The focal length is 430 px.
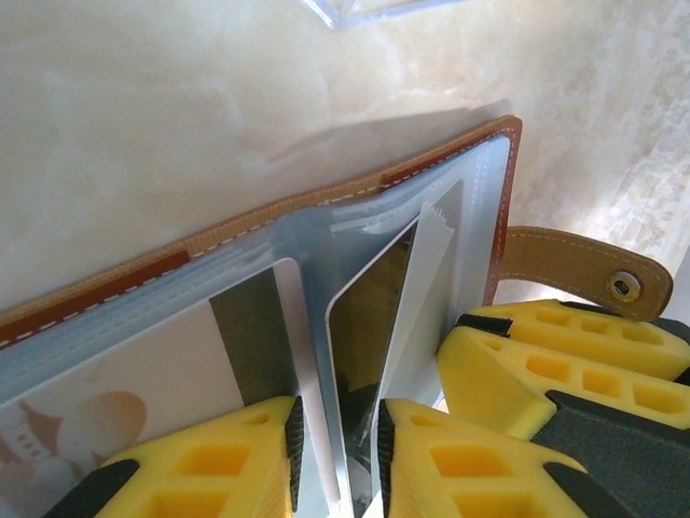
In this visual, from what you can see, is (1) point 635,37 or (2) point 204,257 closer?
(2) point 204,257

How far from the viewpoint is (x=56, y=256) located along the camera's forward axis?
6.2 cm

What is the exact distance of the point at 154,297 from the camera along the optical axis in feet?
0.232

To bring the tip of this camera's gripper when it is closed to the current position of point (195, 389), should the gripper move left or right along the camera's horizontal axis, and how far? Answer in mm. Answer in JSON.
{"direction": "left", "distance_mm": 26}

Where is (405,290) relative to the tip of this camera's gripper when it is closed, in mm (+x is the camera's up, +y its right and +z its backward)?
(28, 15, -5)

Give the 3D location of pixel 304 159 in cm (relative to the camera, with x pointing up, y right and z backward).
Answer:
(2.0, -0.7, -8.4)

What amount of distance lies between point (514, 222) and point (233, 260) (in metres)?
0.117

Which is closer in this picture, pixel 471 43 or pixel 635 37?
pixel 471 43

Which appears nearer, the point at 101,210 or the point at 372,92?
the point at 101,210

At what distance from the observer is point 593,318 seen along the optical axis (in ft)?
0.433

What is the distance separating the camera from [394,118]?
96mm

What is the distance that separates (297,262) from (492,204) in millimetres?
70

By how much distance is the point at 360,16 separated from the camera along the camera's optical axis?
0.080 m

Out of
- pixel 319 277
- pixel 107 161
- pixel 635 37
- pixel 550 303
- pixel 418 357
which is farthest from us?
pixel 635 37

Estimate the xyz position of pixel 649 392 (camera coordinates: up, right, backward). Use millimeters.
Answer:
(-31, 74, -100)

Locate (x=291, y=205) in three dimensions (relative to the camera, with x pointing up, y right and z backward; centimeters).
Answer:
(1.1, -0.9, -8.5)

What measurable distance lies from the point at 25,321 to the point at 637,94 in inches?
9.36

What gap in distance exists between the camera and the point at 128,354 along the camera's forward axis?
0.067 meters

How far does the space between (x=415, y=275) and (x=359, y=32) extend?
0.053 m

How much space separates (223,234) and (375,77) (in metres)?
0.045

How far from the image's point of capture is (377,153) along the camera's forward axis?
97 millimetres

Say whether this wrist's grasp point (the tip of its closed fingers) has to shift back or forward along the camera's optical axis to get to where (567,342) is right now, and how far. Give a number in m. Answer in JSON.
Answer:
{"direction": "forward", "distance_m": 0.030}

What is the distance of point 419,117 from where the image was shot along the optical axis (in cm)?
10.1

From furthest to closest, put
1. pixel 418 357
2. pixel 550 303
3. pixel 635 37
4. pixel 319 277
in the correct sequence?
pixel 635 37 → pixel 550 303 → pixel 418 357 → pixel 319 277

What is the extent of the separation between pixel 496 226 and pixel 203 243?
0.093 metres

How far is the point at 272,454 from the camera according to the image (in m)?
0.065

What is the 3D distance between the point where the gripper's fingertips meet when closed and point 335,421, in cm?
0.9
